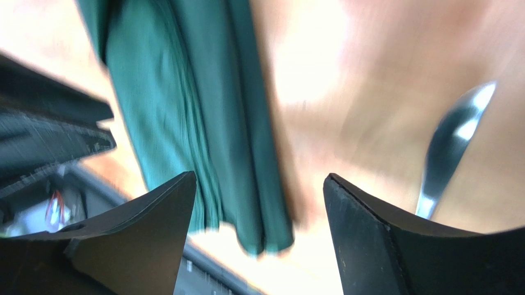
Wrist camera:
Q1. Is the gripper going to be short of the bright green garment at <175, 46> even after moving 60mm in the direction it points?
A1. yep

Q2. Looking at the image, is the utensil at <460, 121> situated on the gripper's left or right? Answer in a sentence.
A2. To line up with the utensil at <460, 121>, the gripper must shift right.

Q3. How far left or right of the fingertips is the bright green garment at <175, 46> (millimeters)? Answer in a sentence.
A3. The sideways correction needed to align the end effector with the bright green garment at <175, 46> is 58mm to the left.

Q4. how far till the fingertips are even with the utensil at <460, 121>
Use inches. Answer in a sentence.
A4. Along where the gripper points, the separation between its tips and the utensil at <460, 121> is 0.3in.

